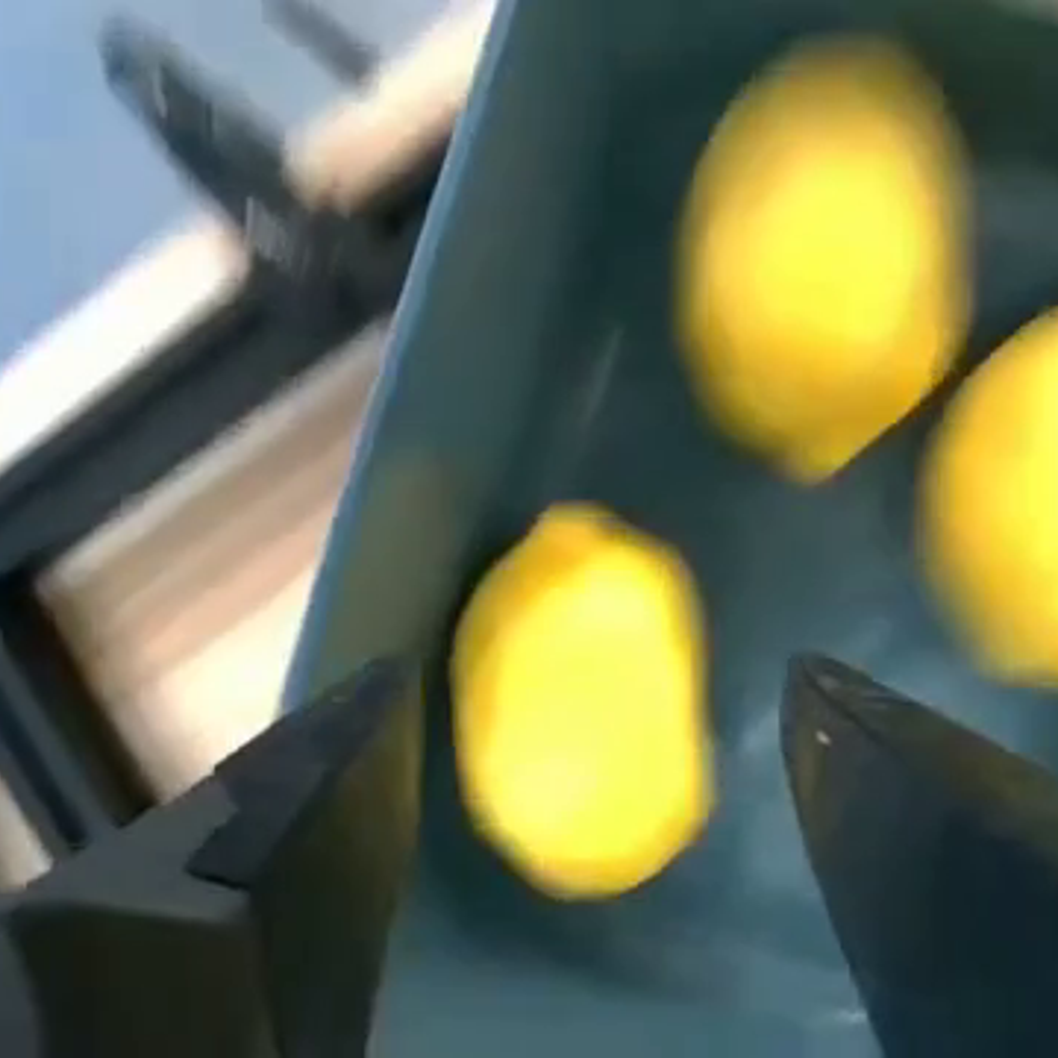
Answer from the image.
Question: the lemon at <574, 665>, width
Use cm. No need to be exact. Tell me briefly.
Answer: My estimate is 4cm.

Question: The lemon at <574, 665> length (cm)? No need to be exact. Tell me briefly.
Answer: Roughly 7cm.

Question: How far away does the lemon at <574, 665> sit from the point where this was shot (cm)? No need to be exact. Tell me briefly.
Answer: Somewhere near 17cm.

